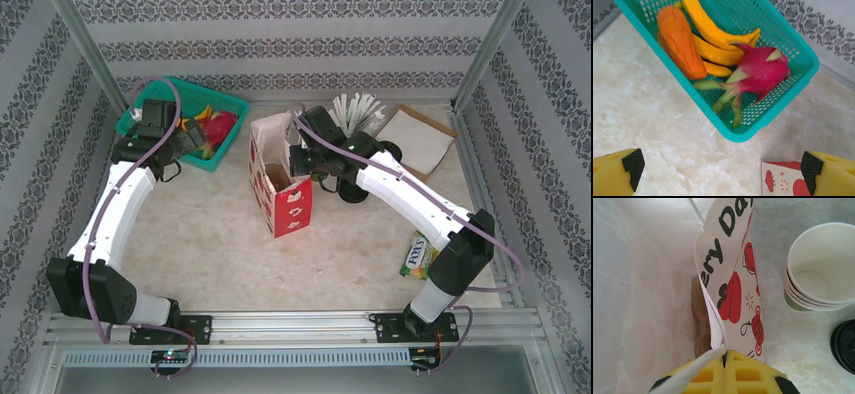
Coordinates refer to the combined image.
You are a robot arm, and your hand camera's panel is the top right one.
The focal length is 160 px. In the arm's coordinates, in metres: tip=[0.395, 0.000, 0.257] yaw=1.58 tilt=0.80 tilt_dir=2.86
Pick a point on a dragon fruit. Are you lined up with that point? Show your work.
Dragon fruit: at (761, 73)
Going straight down, the gripper lands at: (686, 151)
Error right in the image ~ 0.116 m
Error up in the image ~ 0.141 m
Image right, in the arm's axes = (cos(yaw), sin(yaw)) = (cos(1.58), sin(1.58)) = (-0.009, 1.000)
Image up, in the arm's axes = (-sin(yaw), cos(yaw)) = (-1.000, -0.009)
Move = error right * image right + error up * image up = 0.116 * (-0.009, 1.000) + 0.141 * (-1.000, -0.009) = (-0.142, 0.115) m
Target = tip + move = (0.395, 0.000) + (-0.142, 0.115) = (0.253, 0.115) m
Length of the move = sqrt((-0.142)**2 + 0.115**2) = 0.183 m
Lined up (within 0.02 m)? 0.183 >= 0.02, so no
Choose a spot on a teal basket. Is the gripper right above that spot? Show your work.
Teal basket: at (797, 69)
Going straight down, the gripper lands at: (686, 151)
Error right in the image ~ 0.221 m
Error up in the image ~ 0.176 m
Image right, in the arm's axes = (cos(yaw), sin(yaw)) = (cos(1.58), sin(1.58)) = (-0.009, 1.000)
Image up, in the arm's axes = (-sin(yaw), cos(yaw)) = (-1.000, -0.009)
Move = error right * image right + error up * image up = 0.221 * (-0.009, 1.000) + 0.176 * (-1.000, -0.009) = (-0.178, 0.219) m
Target = tip + move = (0.395, 0.000) + (-0.178, 0.219) = (0.217, 0.219) m
Length of the move = sqrt((-0.178)**2 + 0.219**2) = 0.282 m
Lined up (within 0.02 m)? 0.282 >= 0.02, so no
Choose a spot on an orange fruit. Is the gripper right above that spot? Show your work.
Orange fruit: at (678, 41)
Going straight down, the gripper lands at: (686, 151)
Error right in the image ~ -0.035 m
Error up in the image ~ 0.191 m
Image right, in the arm's axes = (cos(yaw), sin(yaw)) = (cos(1.58), sin(1.58)) = (-0.009, 1.000)
Image up, in the arm's axes = (-sin(yaw), cos(yaw)) = (-1.000, -0.009)
Move = error right * image right + error up * image up = -0.035 * (-0.009, 1.000) + 0.191 * (-1.000, -0.009) = (-0.191, -0.037) m
Target = tip + move = (0.395, 0.000) + (-0.191, -0.037) = (0.204, -0.037) m
Length of the move = sqrt((-0.191)**2 + (-0.037)**2) = 0.195 m
Lined up (within 0.02 m)? 0.195 >= 0.02, so no
